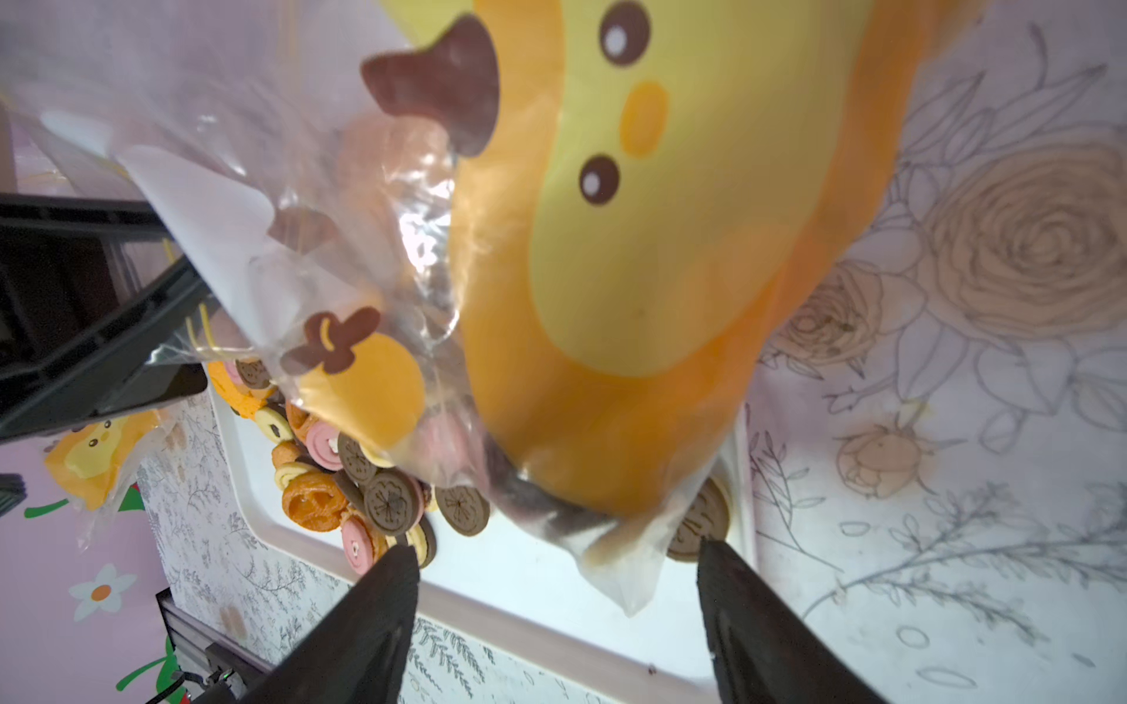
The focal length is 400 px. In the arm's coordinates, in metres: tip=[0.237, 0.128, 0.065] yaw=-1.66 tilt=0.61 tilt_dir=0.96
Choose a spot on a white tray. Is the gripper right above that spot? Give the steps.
White tray: at (542, 614)
Spot straight below the gripper: (641, 470)
Gap right in the image ≈ -0.043 m
Gap up in the image ≈ -0.078 m
Image right, in the arm's axes = (cos(yaw), sin(yaw)) = (cos(-1.66), sin(-1.66)) = (-0.089, -0.996)
Image up, in the arm's axes = (-sin(yaw), cos(yaw)) = (0.996, -0.089)
Move = gap right · image right + gap up · image up = -0.043 · (-0.089, -0.996) + (-0.078) · (0.996, -0.089) = (-0.074, 0.050) m
Target = tip + move = (0.237, 0.128) + (-0.074, 0.050) = (0.163, 0.178) m
Distance to move = √((-0.074)² + 0.050²) = 0.089 m
Lined up (within 0.02 m)? 0.089 ≥ 0.02, so no
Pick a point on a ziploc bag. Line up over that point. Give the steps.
Ziploc bag: at (506, 182)
Spot straight below the gripper: (641, 470)
Gap right in the image ≈ -0.003 m
Gap up in the image ≈ 0.081 m
Image right, in the arm's axes = (cos(yaw), sin(yaw)) = (cos(-1.66), sin(-1.66)) = (-0.089, -0.996)
Image up, in the arm's axes = (-sin(yaw), cos(yaw)) = (0.996, -0.089)
Move = gap right · image right + gap up · image up = -0.003 · (-0.089, -0.996) + 0.081 · (0.996, -0.089) = (0.081, -0.004) m
Target = tip + move = (0.237, 0.128) + (0.081, -0.004) = (0.318, 0.124) m
Distance to move = √(0.081² + (-0.004)²) = 0.081 m
Lined up before moving (within 0.02 m)? 0.081 ≥ 0.02, so no
